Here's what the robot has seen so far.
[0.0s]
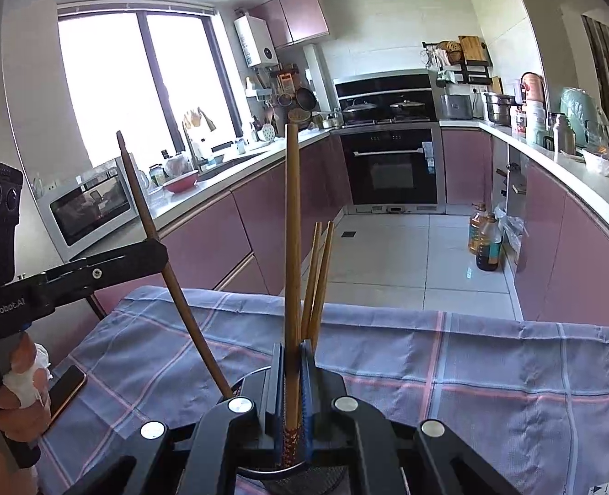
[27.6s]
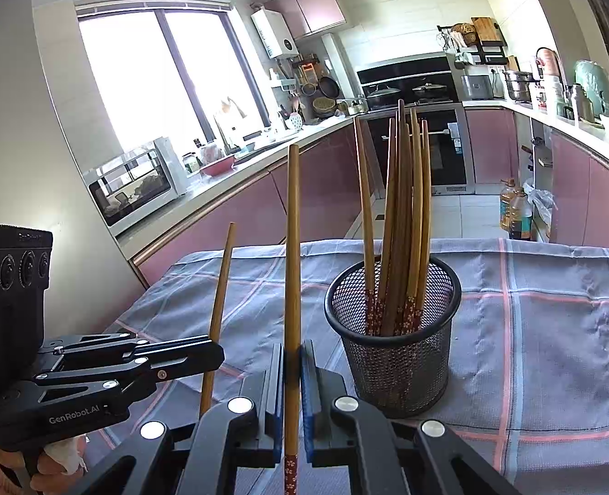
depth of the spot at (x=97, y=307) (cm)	49.7
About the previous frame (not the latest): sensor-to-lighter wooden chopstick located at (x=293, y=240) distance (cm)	12.0
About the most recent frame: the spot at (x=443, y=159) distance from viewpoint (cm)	207.2
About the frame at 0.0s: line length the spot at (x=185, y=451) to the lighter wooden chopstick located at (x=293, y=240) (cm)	9.0
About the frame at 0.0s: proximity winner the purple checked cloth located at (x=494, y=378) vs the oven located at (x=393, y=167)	purple checked cloth
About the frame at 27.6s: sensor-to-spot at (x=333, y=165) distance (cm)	183.0
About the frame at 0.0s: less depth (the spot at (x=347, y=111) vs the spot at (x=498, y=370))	spot at (x=498, y=370)
